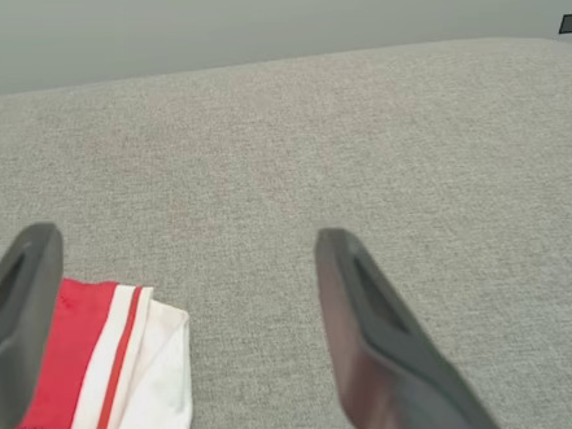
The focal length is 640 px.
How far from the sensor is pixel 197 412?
24.2 centimetres

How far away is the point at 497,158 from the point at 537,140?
1.33 inches

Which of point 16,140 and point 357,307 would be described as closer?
point 357,307

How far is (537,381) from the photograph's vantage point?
264 mm

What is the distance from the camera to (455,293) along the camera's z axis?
29.4cm

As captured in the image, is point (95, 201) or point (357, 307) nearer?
point (357, 307)

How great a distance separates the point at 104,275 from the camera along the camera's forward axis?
291mm

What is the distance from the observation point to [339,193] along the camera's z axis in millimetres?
342

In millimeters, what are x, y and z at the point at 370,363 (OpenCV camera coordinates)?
(11, 19, 87)

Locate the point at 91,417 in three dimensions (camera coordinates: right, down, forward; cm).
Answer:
(-6.8, 7.2, 22.0)

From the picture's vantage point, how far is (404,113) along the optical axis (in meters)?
0.408

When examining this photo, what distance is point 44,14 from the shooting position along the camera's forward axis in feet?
1.953

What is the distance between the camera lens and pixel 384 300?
3.75 inches

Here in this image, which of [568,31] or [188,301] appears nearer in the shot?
[188,301]

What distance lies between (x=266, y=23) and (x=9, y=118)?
0.304 meters

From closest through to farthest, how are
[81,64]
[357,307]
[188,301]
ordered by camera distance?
[357,307] → [188,301] → [81,64]

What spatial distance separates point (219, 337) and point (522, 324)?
0.406 feet

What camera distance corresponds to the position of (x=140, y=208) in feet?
1.077

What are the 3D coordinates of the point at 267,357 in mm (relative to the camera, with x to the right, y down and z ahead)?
(-8, 58, 263)

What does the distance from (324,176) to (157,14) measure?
1.135ft

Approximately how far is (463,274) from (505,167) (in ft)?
0.297

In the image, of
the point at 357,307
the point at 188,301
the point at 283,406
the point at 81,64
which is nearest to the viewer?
the point at 357,307

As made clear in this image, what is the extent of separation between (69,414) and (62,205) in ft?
0.460
